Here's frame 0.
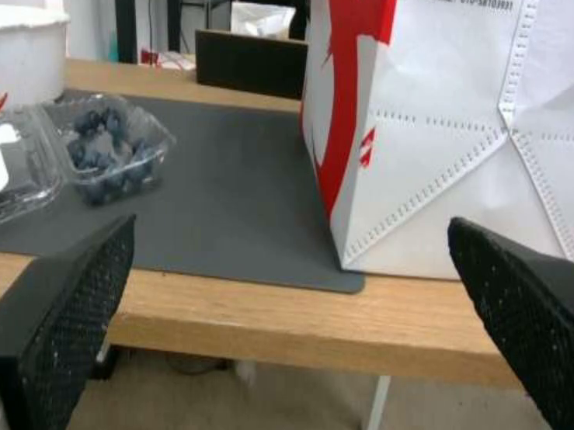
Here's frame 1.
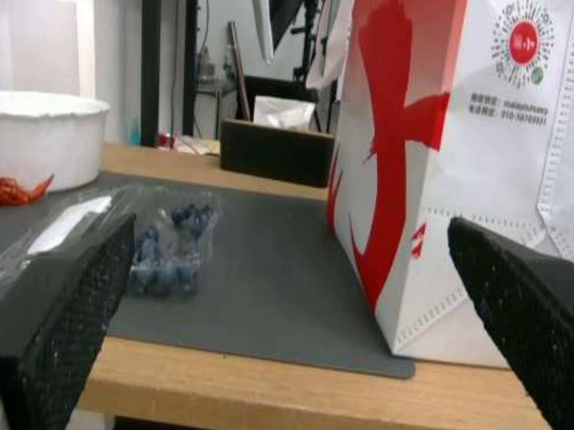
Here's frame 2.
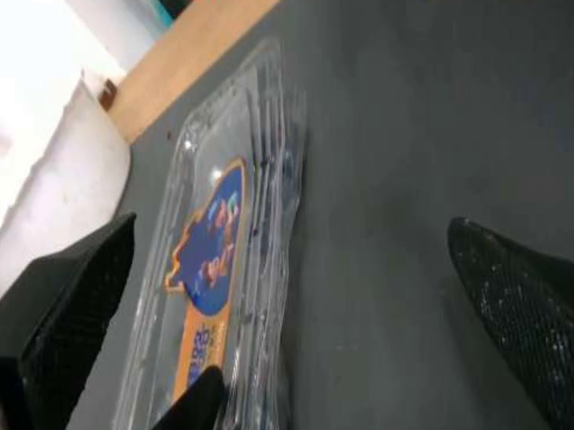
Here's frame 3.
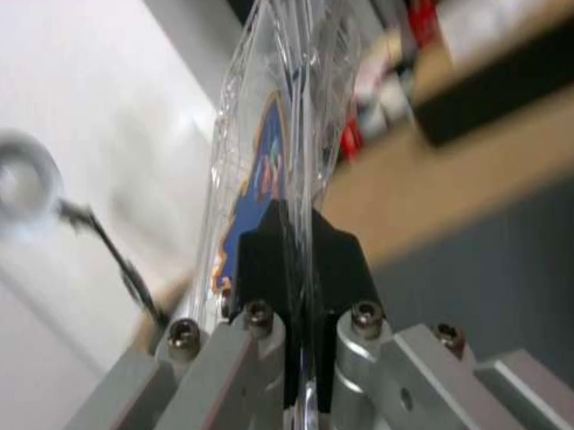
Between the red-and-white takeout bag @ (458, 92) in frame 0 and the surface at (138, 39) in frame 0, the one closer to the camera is the red-and-white takeout bag @ (458, 92) in frame 0.
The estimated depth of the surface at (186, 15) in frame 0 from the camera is 1702 millimetres.
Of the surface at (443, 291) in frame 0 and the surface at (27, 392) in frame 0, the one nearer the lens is the surface at (27, 392) in frame 0.
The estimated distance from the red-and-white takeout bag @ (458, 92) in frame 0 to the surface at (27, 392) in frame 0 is 244 millimetres.
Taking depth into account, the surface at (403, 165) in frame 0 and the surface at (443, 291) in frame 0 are 76 millimetres apart.
